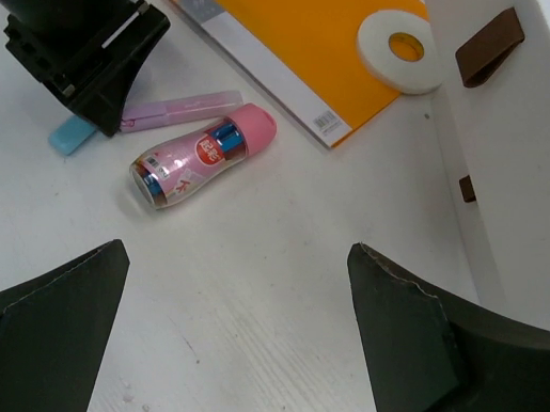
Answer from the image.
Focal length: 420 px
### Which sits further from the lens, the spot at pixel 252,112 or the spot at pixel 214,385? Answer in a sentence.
The spot at pixel 252,112 is further away.

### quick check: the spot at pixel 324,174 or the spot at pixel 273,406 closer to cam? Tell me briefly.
The spot at pixel 273,406.

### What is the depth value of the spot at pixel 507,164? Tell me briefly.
Roughly 0.204 m from the viewpoint.

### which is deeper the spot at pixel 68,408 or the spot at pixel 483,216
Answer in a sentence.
The more distant is the spot at pixel 483,216.

